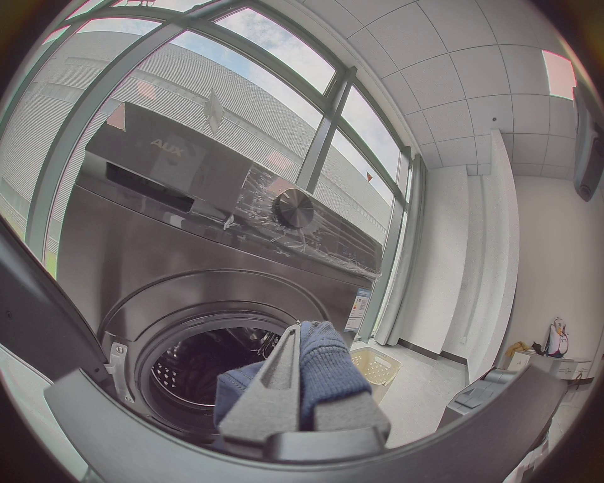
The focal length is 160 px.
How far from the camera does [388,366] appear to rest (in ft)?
2.320

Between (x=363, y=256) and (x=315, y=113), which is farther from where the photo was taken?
(x=315, y=113)

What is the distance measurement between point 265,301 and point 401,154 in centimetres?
279.7

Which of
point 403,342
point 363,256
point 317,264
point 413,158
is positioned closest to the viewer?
point 317,264

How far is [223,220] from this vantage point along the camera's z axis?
18.3 centimetres

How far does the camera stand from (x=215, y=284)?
0.635ft

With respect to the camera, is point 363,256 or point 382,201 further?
point 382,201

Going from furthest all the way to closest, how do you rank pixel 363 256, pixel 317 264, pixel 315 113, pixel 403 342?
pixel 403 342 > pixel 315 113 > pixel 363 256 > pixel 317 264

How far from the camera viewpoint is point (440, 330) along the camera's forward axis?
1.513 meters

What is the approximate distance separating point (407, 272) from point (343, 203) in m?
1.316

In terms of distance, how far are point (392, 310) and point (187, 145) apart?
2308mm

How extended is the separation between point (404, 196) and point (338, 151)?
1.357m

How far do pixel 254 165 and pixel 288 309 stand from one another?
0.229 meters

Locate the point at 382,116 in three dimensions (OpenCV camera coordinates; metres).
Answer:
(1.056, -1.626, 1.684)

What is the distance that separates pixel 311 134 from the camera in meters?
1.180

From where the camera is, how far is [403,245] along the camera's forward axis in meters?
1.973

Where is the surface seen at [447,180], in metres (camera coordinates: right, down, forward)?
(2.306, -0.958, 1.939)

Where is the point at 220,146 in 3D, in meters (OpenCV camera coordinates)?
(-0.103, -0.120, 0.177)

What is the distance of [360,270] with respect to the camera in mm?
334

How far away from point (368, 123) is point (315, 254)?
2034mm

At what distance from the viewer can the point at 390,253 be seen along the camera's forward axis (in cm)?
189.5

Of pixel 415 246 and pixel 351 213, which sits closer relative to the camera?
pixel 351 213

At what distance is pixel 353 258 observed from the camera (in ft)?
1.042
